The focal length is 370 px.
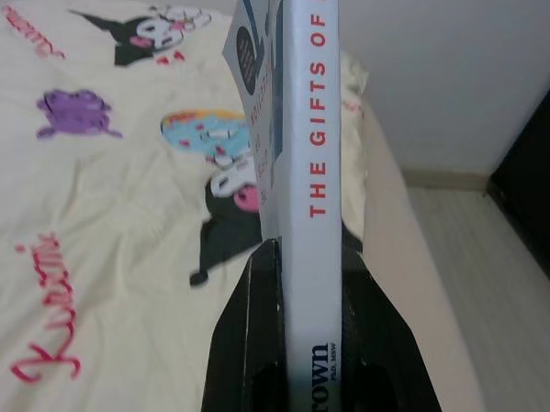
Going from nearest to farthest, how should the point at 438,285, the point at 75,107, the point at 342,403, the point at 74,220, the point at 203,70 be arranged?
the point at 342,403
the point at 74,220
the point at 438,285
the point at 75,107
the point at 203,70

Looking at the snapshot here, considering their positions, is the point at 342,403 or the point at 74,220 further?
the point at 74,220

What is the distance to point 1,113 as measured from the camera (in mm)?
451

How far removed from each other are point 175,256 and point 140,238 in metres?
0.043

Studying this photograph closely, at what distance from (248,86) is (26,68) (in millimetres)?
519

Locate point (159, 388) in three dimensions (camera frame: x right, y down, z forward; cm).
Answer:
(-7.5, 11.8, 24.1)

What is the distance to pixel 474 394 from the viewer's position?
34.2 centimetres

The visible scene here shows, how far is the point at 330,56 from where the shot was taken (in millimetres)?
80

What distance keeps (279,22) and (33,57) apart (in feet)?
2.086

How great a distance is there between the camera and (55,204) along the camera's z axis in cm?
36.6

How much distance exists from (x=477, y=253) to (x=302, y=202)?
3.433ft

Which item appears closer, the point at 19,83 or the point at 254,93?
the point at 254,93

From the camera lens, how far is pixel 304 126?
0.075 metres

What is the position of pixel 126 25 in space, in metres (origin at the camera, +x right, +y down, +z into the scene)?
(-0.283, -0.343, 0.704)

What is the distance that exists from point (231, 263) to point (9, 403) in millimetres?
178

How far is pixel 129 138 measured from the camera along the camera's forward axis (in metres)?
0.465

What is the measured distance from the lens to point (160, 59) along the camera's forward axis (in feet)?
2.065

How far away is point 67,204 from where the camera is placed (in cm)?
36.9

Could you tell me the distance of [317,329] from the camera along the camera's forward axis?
0.225ft

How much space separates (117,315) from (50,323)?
0.159 feet

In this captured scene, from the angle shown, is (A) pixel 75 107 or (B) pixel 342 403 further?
(A) pixel 75 107

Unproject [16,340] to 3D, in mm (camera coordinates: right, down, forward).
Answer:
(-188, 98, 270)

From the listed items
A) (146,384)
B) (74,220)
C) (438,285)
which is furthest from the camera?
(438,285)
